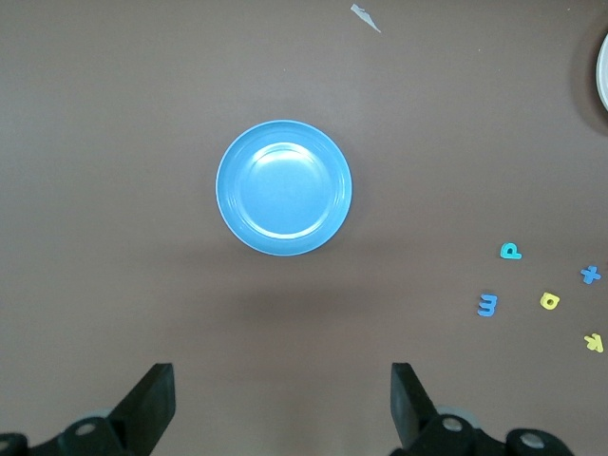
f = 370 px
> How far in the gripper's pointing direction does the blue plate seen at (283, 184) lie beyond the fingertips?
39.9cm.
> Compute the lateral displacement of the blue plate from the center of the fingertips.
Left 2.6cm.
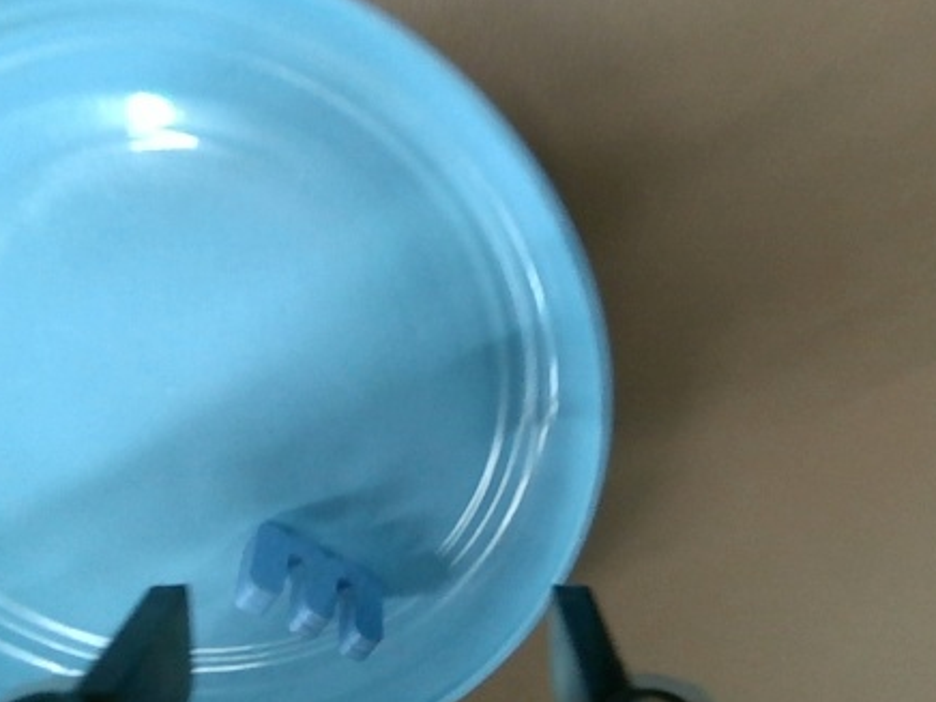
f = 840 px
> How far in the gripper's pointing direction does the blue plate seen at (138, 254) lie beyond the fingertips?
2.2cm.
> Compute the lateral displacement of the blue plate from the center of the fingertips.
Left 5.1cm.
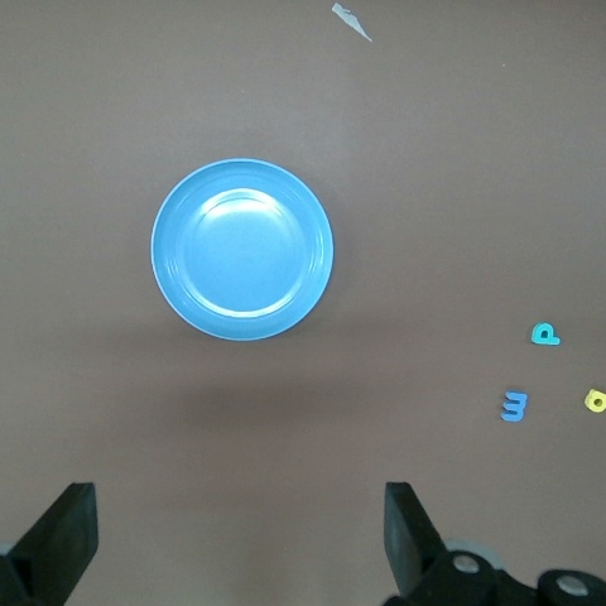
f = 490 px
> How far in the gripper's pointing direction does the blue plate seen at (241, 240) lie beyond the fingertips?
39.5cm.
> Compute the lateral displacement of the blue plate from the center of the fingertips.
Left 2.5cm.
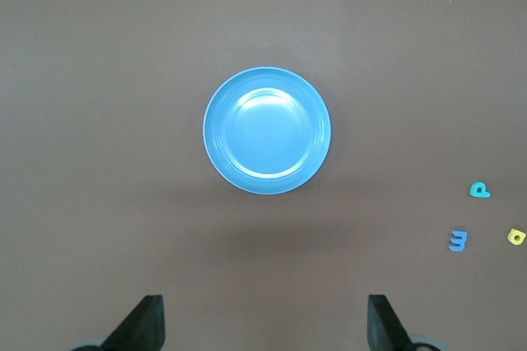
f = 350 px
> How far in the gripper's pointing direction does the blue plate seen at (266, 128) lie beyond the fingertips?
40.0cm.
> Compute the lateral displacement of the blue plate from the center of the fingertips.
Left 2.6cm.
